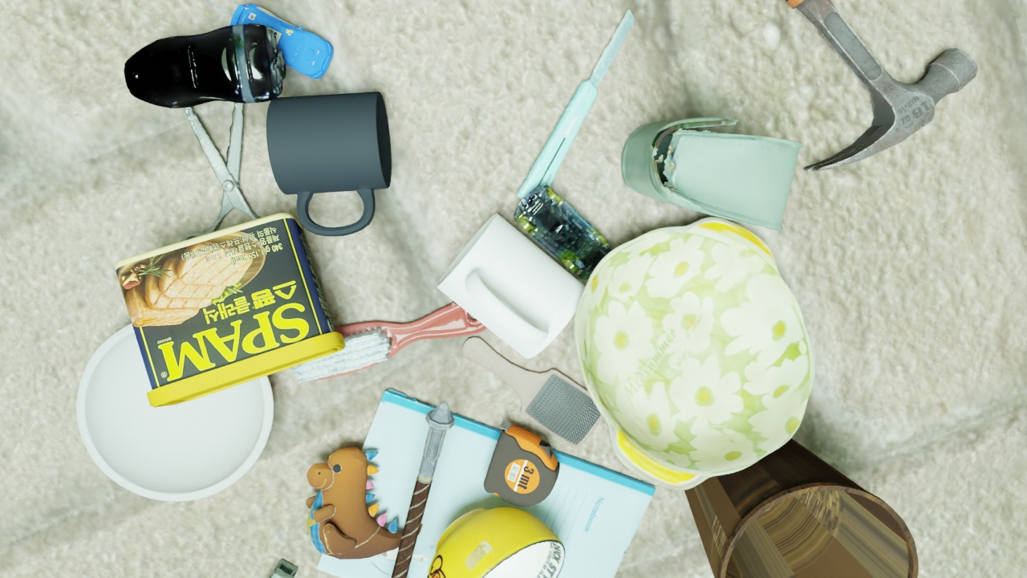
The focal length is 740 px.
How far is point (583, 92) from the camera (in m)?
0.57
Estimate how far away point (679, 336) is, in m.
0.54
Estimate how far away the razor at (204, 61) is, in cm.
53.6
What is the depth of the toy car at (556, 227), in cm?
58.9
